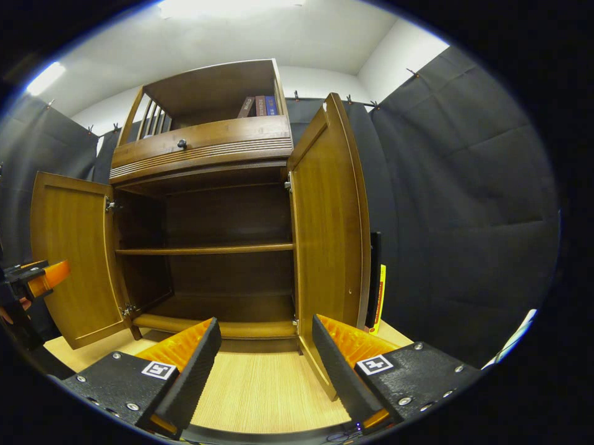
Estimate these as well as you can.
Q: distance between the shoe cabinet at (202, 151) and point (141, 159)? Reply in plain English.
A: Measured point to point, the shoe cabinet at (202, 151) and point (141, 159) are 20.4 centimetres apart.
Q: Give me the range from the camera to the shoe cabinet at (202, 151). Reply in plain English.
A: The distance between the lens and the shoe cabinet at (202, 151) is 45.0 centimetres.
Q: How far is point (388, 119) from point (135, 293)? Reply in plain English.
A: The straight-line distance between point (388, 119) and point (135, 293) is 173.5 centimetres.
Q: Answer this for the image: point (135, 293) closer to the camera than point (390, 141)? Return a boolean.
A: True
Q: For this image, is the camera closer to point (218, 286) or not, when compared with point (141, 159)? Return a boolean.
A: False
